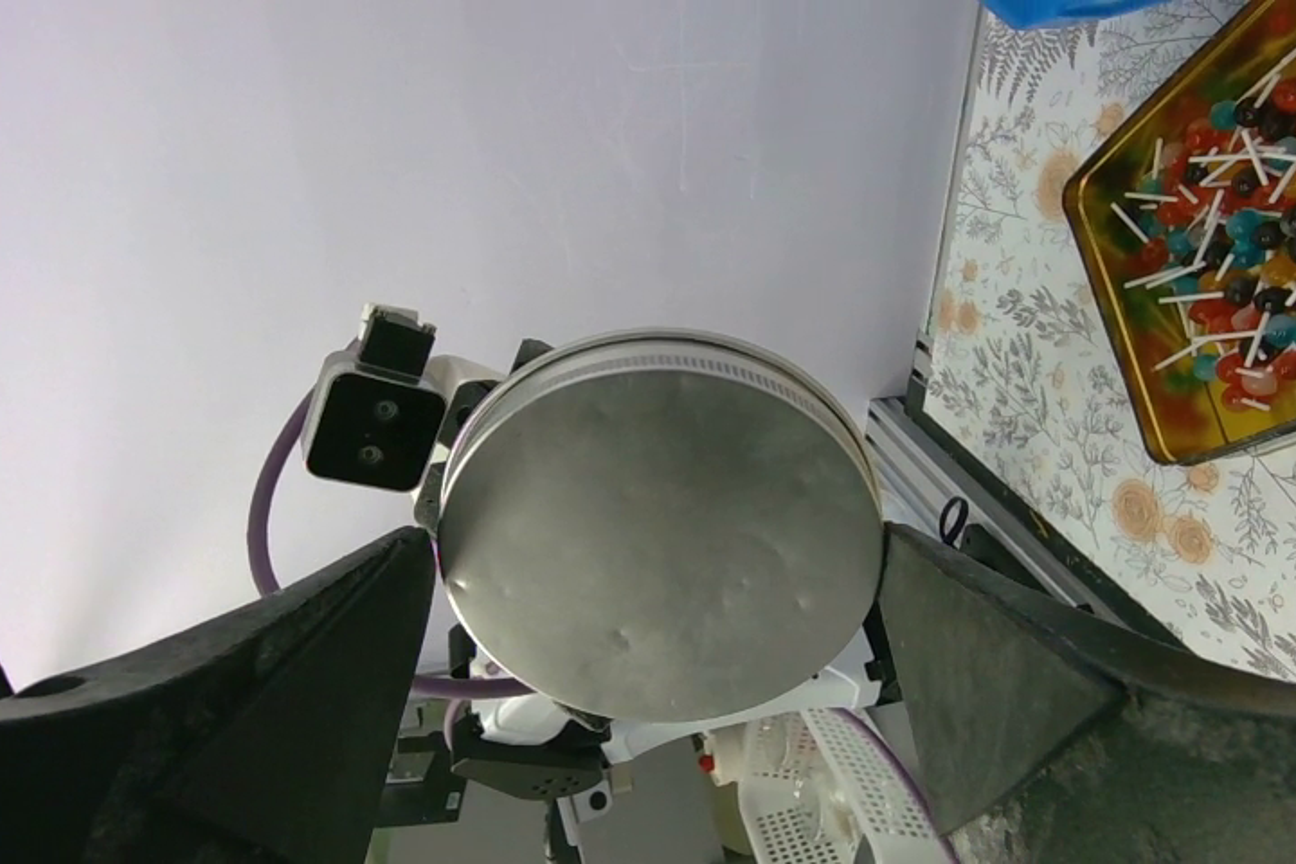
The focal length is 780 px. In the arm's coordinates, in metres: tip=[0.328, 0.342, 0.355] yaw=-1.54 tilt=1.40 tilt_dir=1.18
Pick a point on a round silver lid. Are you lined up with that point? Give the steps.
Round silver lid: pixel (663, 522)
Going straight down, the gripper lands at: (653, 536)
Offset right in the picture ≈ 0.008 m
Offset up in the picture ≈ 0.008 m
Picture right, in the arm's axes = (cos(yaw), sin(yaw)) = (cos(-1.54), sin(-1.54)) = (0.031, -1.000)
Picture up, in the arm's axes = (-sin(yaw), cos(yaw)) = (1.000, 0.031)
Move = offset right · picture right + offset up · picture up = 0.008 · (0.031, -1.000) + 0.008 · (1.000, 0.031) = (0.008, -0.008) m
Goal = tip + move = (0.328, 0.342) + (0.008, -0.008) = (0.336, 0.334) m
Length of the move = √(0.008² + (-0.008)²) = 0.011 m
Lined up (within 0.02 m)? 0.011 < 0.02, so yes
